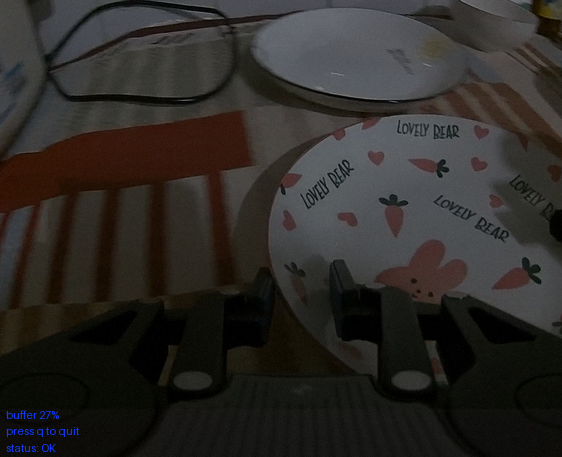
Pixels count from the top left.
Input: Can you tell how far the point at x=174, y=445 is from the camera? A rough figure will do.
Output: about 5 centimeters
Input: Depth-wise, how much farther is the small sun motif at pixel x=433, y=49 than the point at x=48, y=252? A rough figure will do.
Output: about 11 centimeters
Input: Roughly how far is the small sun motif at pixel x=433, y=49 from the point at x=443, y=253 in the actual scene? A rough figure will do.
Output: about 25 centimeters
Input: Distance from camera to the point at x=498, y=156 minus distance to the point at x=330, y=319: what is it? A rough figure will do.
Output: about 6 centimeters
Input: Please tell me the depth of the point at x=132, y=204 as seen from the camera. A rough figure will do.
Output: about 24 centimeters
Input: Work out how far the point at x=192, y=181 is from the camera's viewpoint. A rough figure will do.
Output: about 25 centimeters
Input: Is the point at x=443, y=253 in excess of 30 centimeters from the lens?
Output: no
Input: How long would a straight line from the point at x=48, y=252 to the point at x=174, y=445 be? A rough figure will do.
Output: about 22 centimeters
